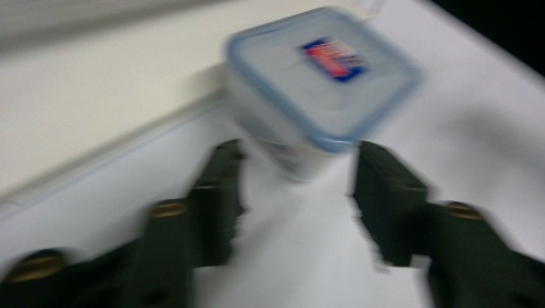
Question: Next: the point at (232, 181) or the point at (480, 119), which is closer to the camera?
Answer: point at (232, 181)

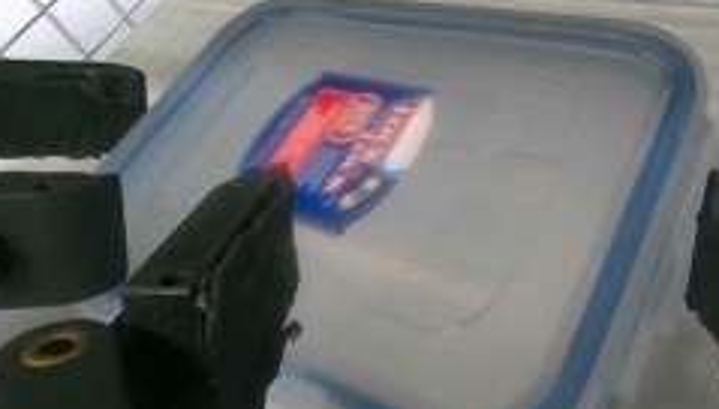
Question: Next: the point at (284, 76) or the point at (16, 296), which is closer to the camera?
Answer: point at (16, 296)

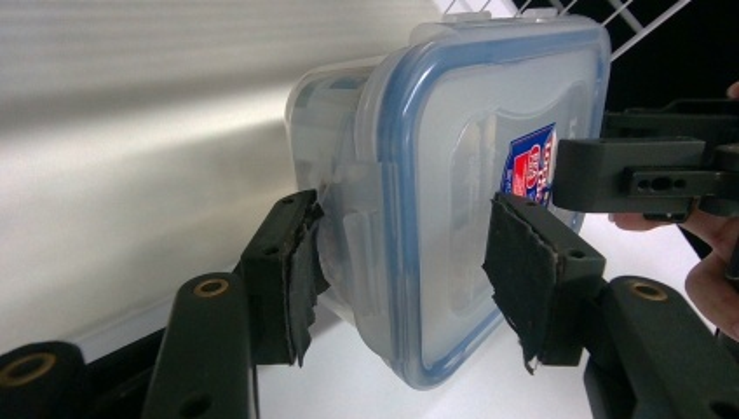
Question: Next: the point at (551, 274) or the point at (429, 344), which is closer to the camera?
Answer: point at (551, 274)

